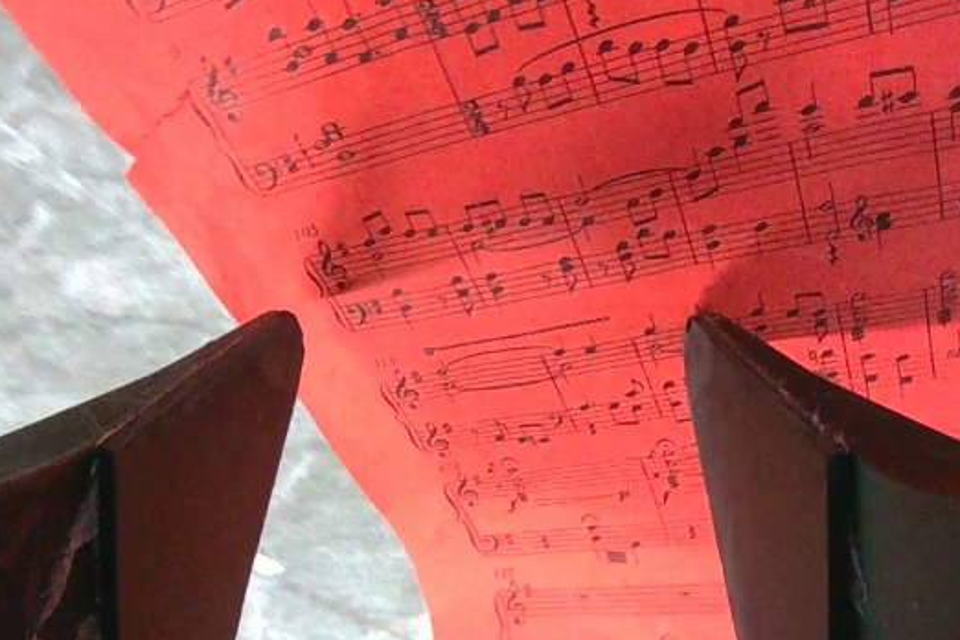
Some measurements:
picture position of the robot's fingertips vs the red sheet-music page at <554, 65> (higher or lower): lower
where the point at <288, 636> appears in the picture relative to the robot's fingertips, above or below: below
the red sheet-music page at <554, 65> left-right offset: right 1.1 centimeters
